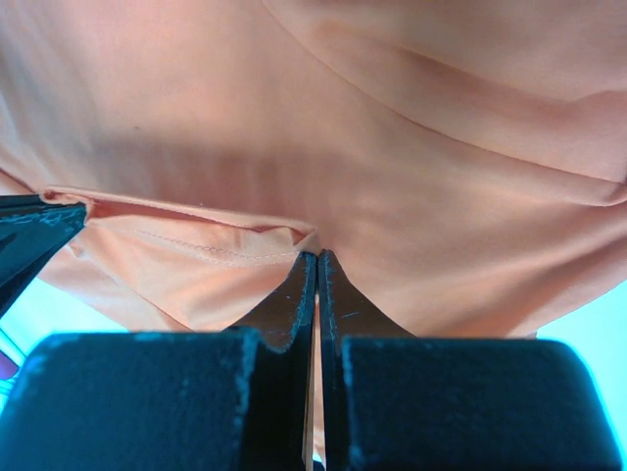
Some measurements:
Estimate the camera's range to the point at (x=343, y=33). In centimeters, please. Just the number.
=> 12.5
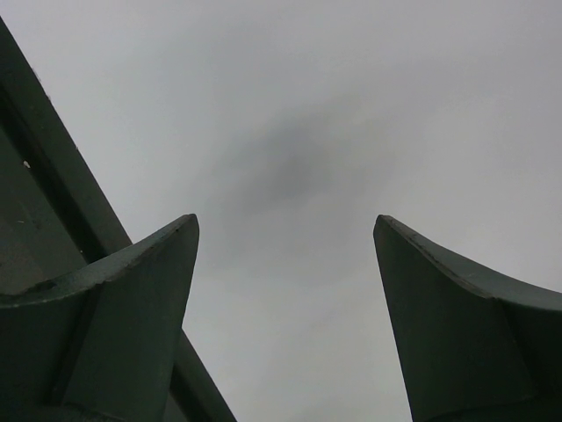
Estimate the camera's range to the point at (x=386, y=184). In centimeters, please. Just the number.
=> 30.3
